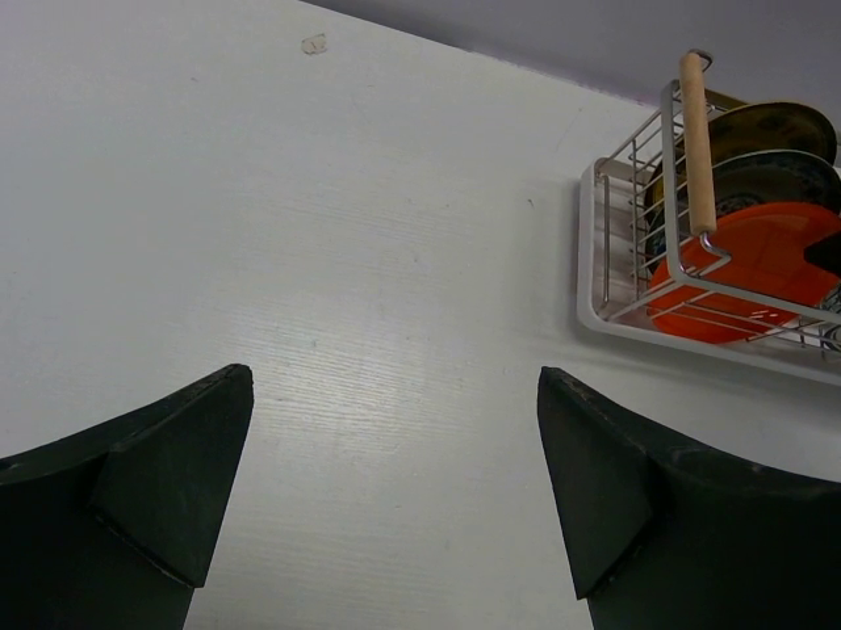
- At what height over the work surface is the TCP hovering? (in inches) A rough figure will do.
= 11
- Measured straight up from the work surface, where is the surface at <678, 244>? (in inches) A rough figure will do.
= 6
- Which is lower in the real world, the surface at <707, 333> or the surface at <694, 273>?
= surface at <707, 333>
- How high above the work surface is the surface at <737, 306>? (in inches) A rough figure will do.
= 4
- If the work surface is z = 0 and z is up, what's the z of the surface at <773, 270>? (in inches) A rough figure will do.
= 5
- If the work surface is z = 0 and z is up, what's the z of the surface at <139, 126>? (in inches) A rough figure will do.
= 0
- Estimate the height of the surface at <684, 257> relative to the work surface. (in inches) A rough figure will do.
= 5
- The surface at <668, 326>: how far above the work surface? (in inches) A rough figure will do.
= 2
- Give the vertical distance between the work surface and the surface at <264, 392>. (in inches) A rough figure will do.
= 0
